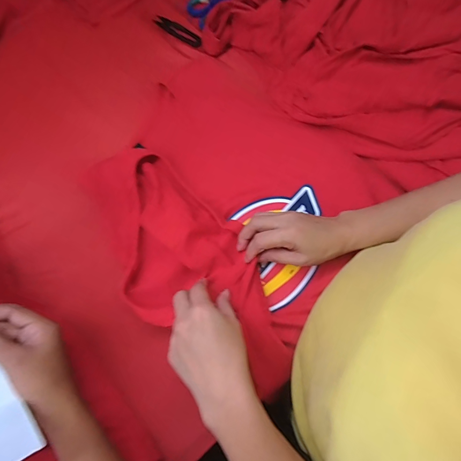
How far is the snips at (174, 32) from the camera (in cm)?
52.0
